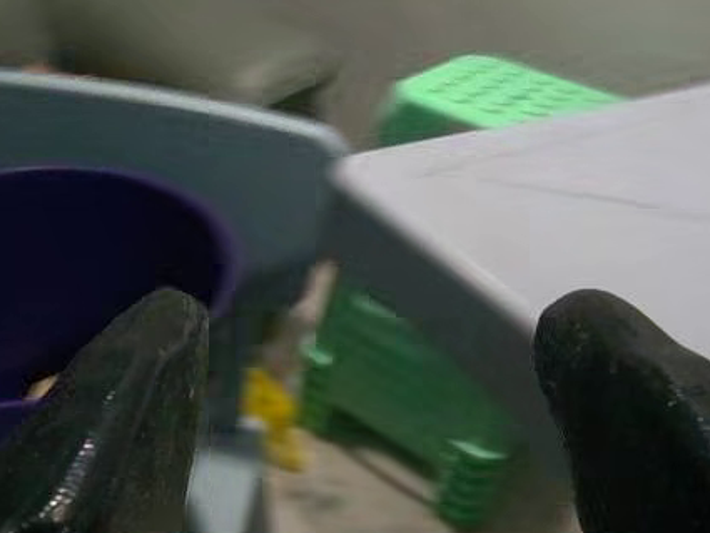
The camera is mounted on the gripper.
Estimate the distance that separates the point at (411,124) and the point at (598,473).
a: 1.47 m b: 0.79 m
b
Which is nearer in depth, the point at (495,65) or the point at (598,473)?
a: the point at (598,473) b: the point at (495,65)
a
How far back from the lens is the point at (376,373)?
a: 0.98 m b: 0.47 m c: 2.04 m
a
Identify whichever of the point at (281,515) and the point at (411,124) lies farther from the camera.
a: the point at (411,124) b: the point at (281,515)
b
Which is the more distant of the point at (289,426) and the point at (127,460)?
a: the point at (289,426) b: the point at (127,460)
a
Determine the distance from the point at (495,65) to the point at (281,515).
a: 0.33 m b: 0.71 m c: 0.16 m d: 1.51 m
b
